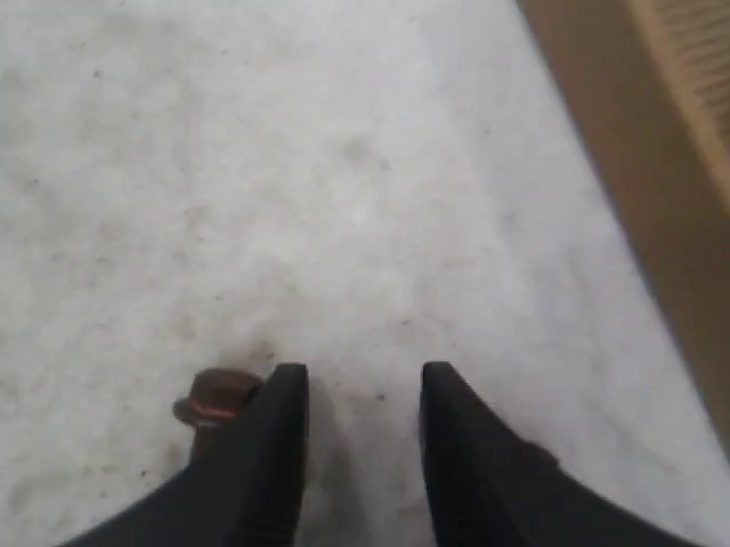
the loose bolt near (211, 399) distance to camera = 5 inches
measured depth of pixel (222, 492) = 3 inches
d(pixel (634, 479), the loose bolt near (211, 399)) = 4 inches
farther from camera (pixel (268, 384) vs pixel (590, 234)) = pixel (590, 234)
